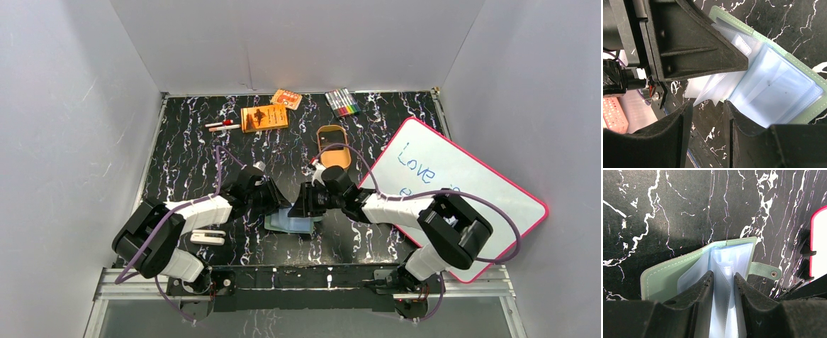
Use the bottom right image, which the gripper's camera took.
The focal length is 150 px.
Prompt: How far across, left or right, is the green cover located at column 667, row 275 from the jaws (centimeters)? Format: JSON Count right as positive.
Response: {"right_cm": -4.4}

